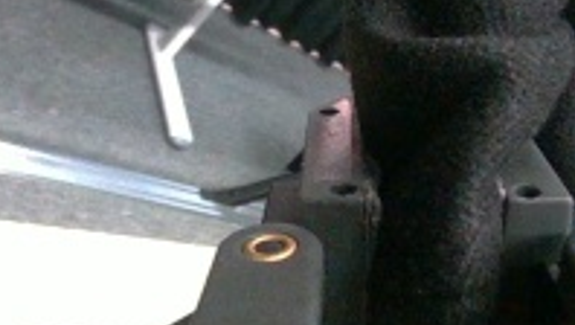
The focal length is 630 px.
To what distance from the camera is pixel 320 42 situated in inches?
105.46

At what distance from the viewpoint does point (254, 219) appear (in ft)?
5.770

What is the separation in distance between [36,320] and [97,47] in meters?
1.415

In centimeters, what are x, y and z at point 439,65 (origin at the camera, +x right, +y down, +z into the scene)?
(2.0, -1.2, 7.8)

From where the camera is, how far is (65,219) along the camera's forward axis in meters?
1.332

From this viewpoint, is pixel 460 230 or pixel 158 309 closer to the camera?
pixel 460 230

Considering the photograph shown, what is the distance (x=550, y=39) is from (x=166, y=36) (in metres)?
1.934

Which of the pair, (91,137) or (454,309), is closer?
(454,309)

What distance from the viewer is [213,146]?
6.059 feet

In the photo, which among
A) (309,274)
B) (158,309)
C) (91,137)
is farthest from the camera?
(91,137)

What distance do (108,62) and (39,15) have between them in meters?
0.209

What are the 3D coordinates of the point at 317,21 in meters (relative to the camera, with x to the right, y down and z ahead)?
(0.131, -0.585, 2.582)

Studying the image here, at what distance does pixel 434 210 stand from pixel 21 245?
1.567 feet

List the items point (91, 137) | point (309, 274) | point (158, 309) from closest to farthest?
1. point (309, 274)
2. point (158, 309)
3. point (91, 137)

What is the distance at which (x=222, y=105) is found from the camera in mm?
2024

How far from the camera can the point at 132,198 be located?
1.492m

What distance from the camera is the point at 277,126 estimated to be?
2189 mm

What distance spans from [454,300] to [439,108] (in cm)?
2.4

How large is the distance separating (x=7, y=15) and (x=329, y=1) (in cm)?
128.6

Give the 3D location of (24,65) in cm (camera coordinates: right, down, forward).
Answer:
(-61.8, -23.3, 153.8)

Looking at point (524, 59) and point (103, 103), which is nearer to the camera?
point (524, 59)

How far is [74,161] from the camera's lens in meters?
1.449

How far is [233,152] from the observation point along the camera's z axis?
1.894 meters
